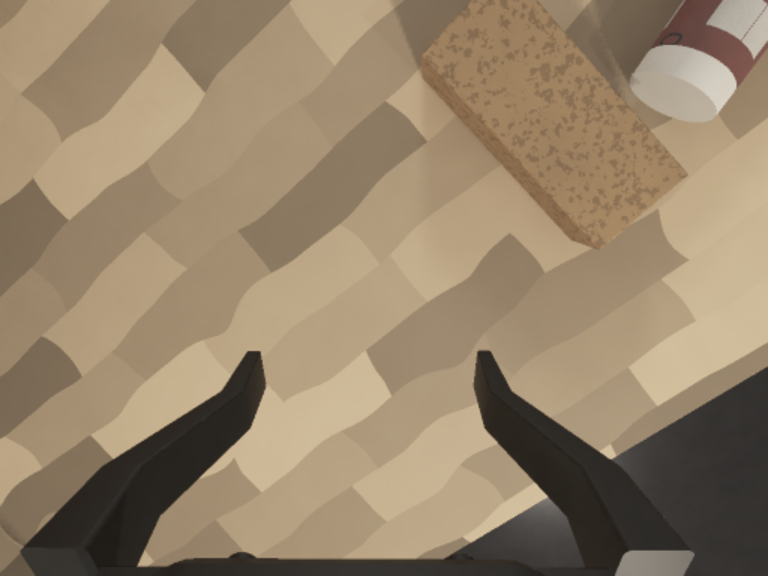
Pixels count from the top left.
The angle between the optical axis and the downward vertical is 14 deg.
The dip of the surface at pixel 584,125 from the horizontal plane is 0 deg.
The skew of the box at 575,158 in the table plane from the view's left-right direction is 45 deg.
